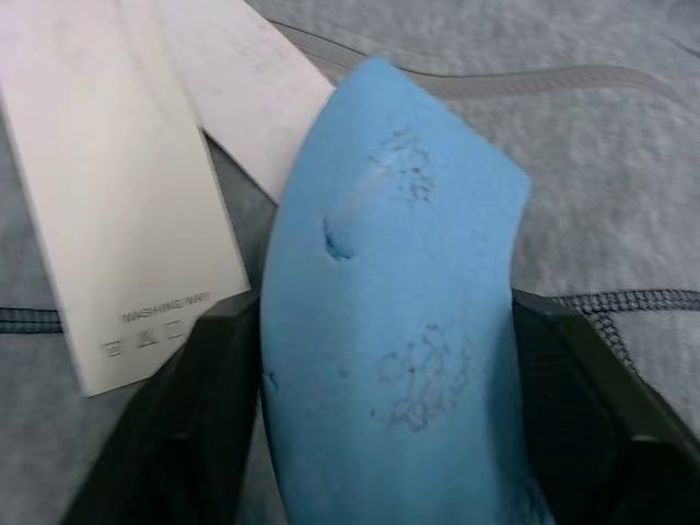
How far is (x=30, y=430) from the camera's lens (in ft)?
0.284

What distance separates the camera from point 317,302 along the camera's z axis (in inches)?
2.94

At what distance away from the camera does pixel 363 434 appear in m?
0.068

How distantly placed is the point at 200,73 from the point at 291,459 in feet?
0.336

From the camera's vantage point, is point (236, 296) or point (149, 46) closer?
point (236, 296)

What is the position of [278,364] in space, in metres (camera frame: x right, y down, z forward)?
(-0.011, 0.018, 0.074)

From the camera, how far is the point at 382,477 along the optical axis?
6.8 centimetres

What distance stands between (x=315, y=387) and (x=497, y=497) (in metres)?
0.037

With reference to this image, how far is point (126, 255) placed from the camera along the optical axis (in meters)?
0.097

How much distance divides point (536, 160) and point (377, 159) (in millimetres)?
70

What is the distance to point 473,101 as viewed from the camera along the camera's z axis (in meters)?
0.135

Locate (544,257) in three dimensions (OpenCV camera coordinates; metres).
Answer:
(0.054, -0.001, 0.116)

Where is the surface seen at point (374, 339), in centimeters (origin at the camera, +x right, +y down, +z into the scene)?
(0.5, 1.3, 7.3)

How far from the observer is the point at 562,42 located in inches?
5.91

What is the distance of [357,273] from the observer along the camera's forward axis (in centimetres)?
7.6

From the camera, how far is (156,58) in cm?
11.5

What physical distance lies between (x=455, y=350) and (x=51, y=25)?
0.125 m

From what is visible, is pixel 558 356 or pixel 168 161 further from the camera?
pixel 168 161

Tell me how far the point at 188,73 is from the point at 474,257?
91 millimetres

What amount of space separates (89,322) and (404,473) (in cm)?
7.1

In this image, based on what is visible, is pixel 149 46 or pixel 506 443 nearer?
pixel 506 443
